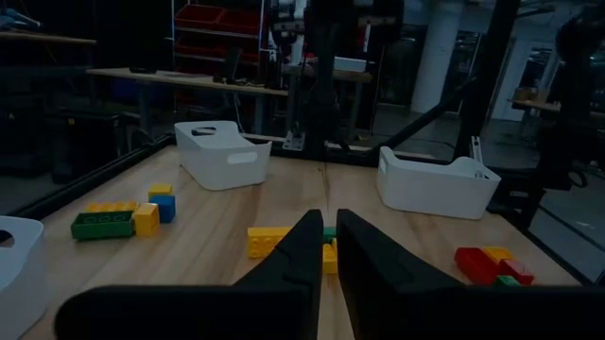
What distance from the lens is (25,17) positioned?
2.914m

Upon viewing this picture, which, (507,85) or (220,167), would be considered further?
(507,85)

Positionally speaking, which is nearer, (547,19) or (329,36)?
(329,36)

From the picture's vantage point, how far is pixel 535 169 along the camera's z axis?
0.763m

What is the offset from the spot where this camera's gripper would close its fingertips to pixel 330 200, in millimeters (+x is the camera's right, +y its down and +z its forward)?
(37, 31, 448)

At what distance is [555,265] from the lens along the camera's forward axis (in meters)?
0.433

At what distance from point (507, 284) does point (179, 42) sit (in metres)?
3.819

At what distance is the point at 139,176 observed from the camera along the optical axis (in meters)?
0.567

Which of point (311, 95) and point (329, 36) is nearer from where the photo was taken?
point (329, 36)

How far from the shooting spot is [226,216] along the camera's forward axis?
0.464 m

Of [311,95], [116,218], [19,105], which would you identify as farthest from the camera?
[19,105]

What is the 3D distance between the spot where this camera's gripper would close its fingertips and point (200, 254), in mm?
307

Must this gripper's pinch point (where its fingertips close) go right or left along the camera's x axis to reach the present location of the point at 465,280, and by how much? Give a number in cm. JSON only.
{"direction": "right", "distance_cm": 19.2}

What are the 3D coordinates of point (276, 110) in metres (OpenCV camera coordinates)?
(-0.311, -0.692, 3.406)

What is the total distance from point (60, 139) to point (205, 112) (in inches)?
61.02

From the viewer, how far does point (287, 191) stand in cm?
57.3

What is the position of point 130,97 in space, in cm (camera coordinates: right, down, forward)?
(-191.6, -83.4, 335.5)

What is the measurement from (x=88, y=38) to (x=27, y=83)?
769mm

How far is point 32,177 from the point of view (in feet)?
7.615

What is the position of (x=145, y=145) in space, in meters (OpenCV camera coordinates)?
(-0.353, -0.061, 0.676)

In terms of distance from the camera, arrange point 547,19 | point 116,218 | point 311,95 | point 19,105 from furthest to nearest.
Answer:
1. point 547,19
2. point 19,105
3. point 311,95
4. point 116,218

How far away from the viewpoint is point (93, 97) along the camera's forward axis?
304.7 centimetres

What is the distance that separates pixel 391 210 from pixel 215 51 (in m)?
3.394

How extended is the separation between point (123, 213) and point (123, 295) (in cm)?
41.9

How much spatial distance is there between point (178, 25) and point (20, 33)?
1.360m

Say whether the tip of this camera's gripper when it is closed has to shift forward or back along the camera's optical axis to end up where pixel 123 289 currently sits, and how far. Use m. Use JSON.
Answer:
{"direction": "back", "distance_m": 0.074}

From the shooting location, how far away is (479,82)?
676 millimetres
